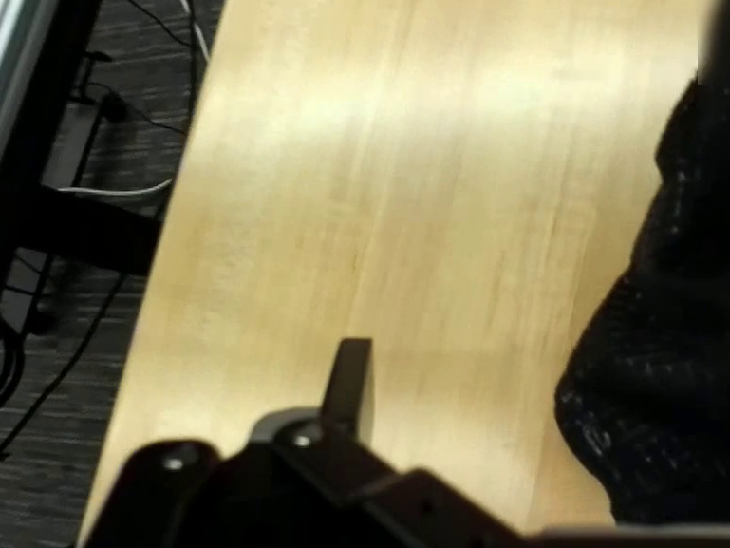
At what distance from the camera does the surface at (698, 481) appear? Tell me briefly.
Around 19 cm.
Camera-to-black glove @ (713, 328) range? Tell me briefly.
Around 18 cm.
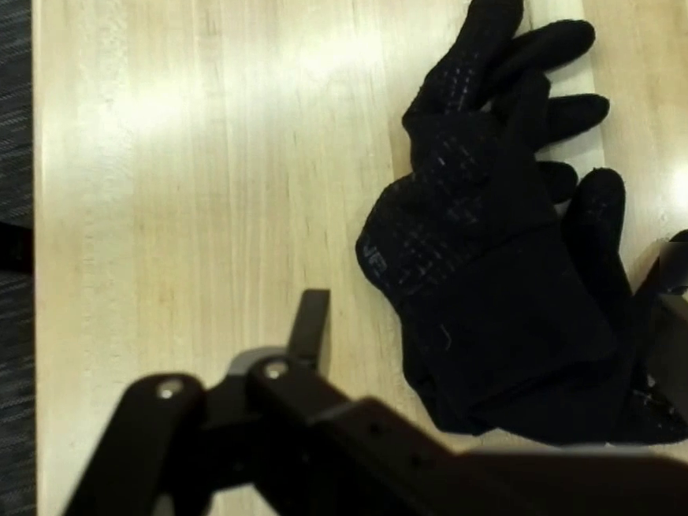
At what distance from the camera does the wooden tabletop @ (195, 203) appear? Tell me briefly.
Around 30 cm.
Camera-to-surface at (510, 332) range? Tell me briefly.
Around 23 cm.
